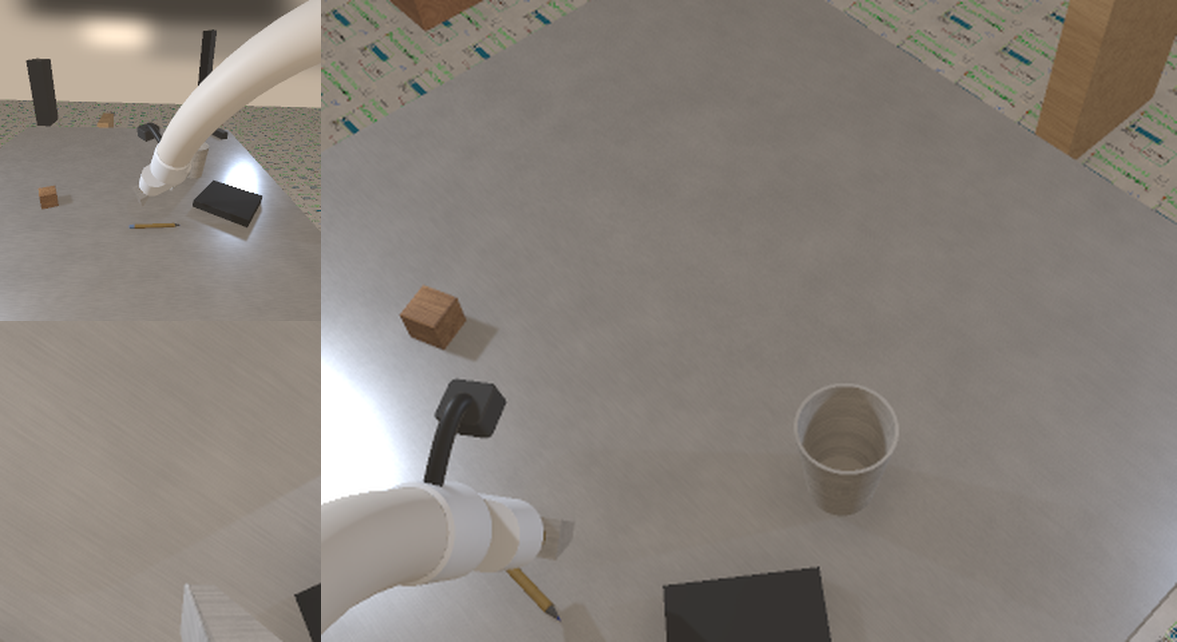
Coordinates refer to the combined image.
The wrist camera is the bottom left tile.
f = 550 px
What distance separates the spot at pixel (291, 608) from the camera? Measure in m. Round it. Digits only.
0.24
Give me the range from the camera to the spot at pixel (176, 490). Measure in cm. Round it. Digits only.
23
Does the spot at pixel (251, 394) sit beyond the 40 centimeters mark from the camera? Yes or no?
No
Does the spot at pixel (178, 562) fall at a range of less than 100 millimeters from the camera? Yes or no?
No
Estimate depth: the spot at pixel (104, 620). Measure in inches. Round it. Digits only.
8
